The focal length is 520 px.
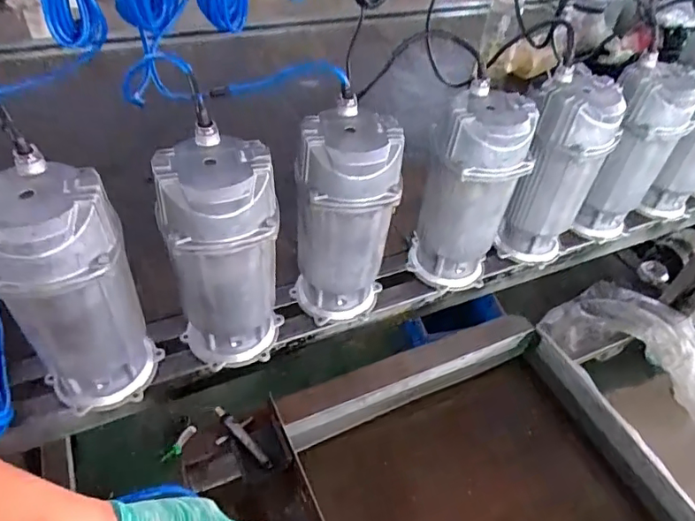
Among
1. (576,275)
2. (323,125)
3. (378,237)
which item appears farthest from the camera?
(576,275)

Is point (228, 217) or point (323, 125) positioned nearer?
point (228, 217)

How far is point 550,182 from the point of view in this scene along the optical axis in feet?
2.602

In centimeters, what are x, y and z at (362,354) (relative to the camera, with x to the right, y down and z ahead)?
(2.6, 15.5, 86.4)

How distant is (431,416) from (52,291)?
555 millimetres

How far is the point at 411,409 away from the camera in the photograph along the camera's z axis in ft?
2.693

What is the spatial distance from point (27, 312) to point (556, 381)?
705 mm

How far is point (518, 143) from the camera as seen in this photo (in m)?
0.675

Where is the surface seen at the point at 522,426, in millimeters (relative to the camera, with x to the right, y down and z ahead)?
(261, 248, 783)

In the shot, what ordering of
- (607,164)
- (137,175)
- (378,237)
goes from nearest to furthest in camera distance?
(378,237) < (607,164) < (137,175)

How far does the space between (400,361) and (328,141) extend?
0.326 meters

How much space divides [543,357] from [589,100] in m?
0.381

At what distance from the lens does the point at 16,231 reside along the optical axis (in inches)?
19.29

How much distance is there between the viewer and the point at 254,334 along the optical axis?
2.310 ft

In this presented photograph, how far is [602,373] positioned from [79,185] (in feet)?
5.800

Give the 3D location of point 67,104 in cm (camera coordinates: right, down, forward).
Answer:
(-53.0, -29.6, 99.3)

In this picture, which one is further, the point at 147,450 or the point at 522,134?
the point at 147,450

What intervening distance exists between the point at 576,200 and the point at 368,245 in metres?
0.383

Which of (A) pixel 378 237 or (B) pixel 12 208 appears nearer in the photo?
(B) pixel 12 208

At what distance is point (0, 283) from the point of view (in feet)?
1.660

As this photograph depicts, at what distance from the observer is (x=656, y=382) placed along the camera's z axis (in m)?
1.719

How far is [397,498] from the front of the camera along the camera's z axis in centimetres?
76.4

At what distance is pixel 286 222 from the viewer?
1037 millimetres
